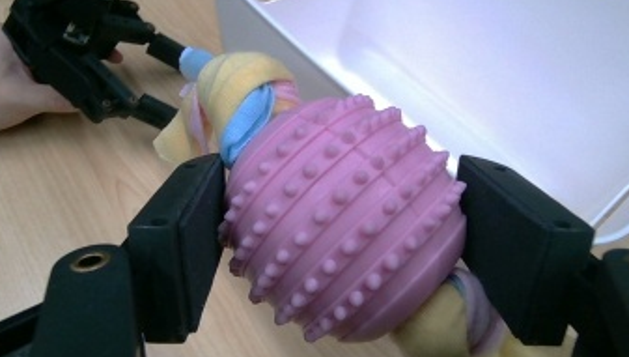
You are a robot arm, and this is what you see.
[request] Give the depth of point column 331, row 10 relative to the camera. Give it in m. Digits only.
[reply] 0.346
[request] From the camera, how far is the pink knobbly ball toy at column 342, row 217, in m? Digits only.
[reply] 0.077
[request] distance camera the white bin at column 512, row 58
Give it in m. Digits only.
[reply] 0.296
